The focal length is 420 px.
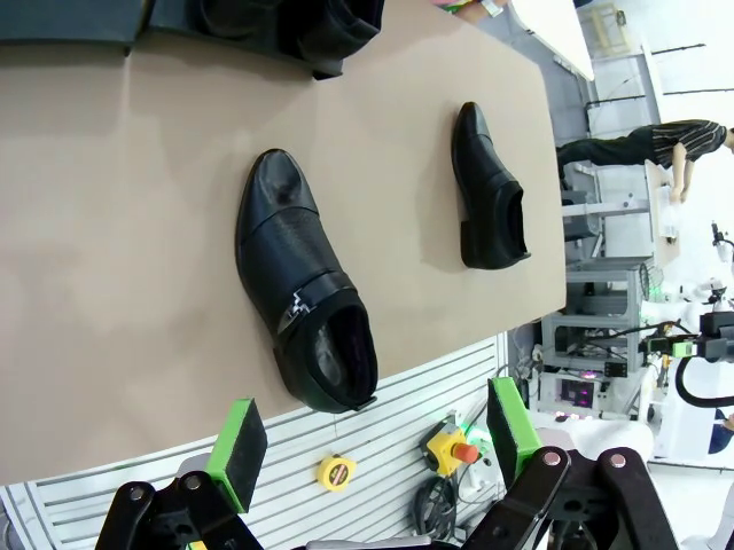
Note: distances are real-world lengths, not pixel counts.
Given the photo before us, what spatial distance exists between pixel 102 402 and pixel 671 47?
164.51 inches

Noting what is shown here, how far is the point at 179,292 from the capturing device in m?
0.368

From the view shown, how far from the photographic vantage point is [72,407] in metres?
0.294

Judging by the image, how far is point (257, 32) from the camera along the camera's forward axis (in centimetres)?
34.0

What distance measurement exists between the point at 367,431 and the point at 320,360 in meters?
0.370

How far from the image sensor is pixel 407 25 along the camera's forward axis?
56.6 cm

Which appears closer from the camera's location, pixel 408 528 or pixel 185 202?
pixel 185 202

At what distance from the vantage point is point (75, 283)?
0.986ft

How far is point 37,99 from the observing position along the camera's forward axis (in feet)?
0.857

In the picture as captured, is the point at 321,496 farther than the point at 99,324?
Yes

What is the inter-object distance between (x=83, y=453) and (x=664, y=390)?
110.94 inches

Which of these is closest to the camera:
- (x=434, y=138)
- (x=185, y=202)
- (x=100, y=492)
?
(x=185, y=202)

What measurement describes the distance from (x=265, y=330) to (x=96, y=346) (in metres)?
0.177

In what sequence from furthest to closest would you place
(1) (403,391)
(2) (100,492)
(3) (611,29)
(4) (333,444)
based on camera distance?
(3) (611,29), (1) (403,391), (4) (333,444), (2) (100,492)

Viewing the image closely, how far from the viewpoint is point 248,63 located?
40.4 cm

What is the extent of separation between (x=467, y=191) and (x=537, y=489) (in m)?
0.582

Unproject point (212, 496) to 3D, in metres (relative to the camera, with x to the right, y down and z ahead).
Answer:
(-0.041, 0.056, 0.094)

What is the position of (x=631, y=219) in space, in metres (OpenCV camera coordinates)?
(2.342, -0.559, 3.197)

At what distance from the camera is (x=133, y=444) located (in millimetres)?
331

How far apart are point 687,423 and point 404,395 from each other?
248.8 centimetres

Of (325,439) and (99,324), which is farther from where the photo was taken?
(325,439)

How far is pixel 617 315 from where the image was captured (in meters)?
2.312

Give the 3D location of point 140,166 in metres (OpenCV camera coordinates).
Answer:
(-0.213, -0.107, 0.338)
